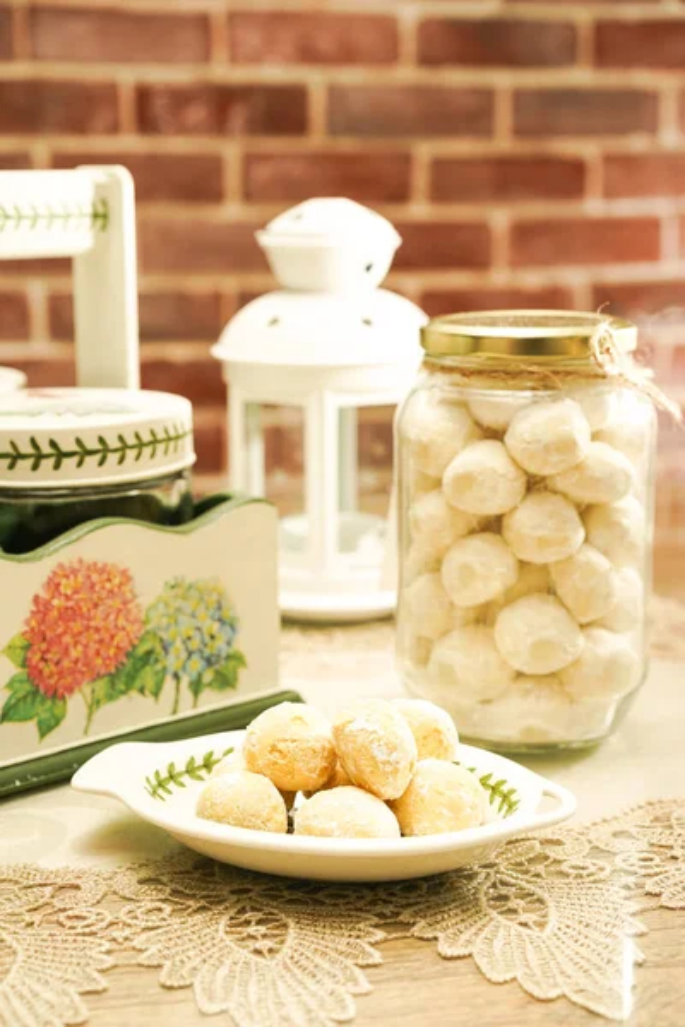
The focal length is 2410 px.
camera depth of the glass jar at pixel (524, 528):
99 centimetres
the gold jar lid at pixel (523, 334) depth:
99 centimetres
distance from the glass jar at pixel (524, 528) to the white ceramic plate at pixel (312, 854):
19 centimetres
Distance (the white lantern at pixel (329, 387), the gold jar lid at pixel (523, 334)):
25 centimetres
